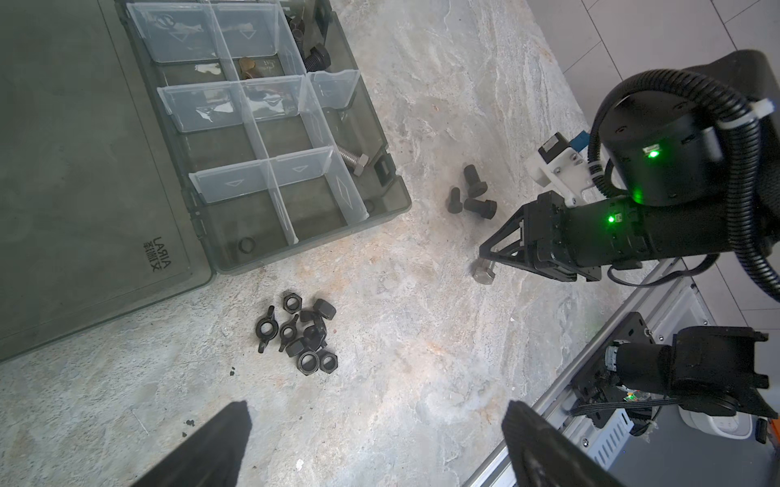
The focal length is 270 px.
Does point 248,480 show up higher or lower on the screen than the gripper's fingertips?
Lower
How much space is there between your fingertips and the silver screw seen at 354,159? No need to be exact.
Approximately 280 millimeters
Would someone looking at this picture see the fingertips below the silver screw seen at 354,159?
Yes
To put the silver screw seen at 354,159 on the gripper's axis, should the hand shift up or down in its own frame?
Up
